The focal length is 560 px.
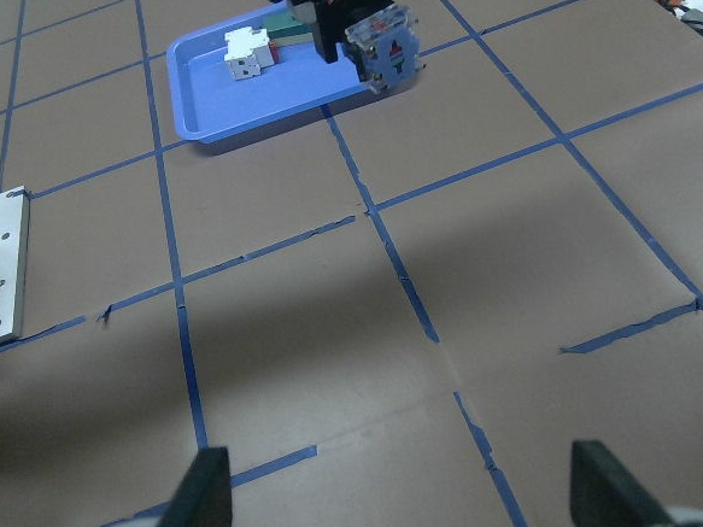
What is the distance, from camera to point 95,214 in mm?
738

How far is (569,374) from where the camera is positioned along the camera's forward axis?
49.8cm

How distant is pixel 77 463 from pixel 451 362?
0.37 metres

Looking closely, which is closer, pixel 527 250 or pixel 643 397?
pixel 643 397

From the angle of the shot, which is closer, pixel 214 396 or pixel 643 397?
pixel 643 397

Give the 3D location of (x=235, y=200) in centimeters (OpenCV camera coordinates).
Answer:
(-14.5, -7.9, 70.2)

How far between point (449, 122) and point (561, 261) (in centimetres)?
24.4

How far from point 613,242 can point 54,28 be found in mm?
1057

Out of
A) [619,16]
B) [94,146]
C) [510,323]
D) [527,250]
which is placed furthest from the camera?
[94,146]

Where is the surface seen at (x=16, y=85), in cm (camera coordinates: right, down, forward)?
(-58.1, -31.0, 96.9)

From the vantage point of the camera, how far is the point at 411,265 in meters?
0.59

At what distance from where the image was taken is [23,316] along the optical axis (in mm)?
662

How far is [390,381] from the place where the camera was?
1.729 feet

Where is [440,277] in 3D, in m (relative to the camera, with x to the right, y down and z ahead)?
(0.092, 0.015, 0.581)

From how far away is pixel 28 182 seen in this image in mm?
805

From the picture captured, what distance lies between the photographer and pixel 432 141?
0.69m

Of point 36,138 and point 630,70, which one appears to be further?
point 36,138

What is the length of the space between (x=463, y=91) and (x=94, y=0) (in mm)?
799

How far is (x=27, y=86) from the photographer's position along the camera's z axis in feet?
3.14

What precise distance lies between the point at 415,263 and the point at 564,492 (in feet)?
0.84

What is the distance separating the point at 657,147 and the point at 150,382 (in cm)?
60.4

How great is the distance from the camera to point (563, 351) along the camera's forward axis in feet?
1.68

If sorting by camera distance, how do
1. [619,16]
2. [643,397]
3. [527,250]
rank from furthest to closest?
1. [619,16]
2. [527,250]
3. [643,397]
